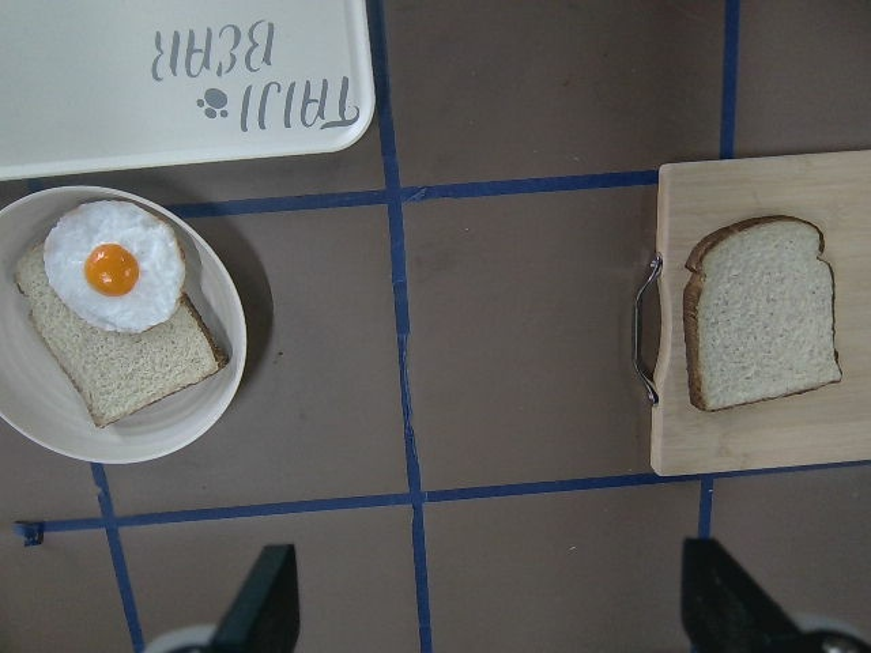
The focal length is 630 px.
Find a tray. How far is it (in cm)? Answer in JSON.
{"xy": [821, 425], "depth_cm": 49.3}
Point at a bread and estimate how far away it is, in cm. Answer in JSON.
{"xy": [760, 289], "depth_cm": 44.8}
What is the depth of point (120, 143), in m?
0.428
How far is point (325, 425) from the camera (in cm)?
49.1
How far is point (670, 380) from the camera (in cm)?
47.7
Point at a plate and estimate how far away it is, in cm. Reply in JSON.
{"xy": [41, 402], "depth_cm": 46.6}
